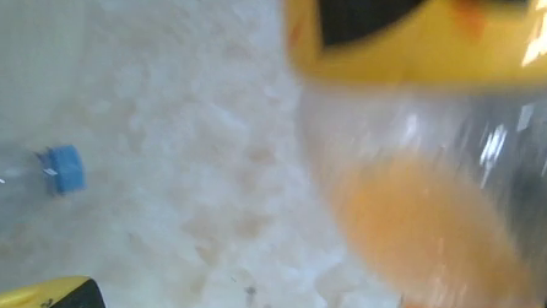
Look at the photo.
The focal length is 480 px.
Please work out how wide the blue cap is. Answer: 2.3 centimeters
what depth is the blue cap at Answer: 30.7 centimeters
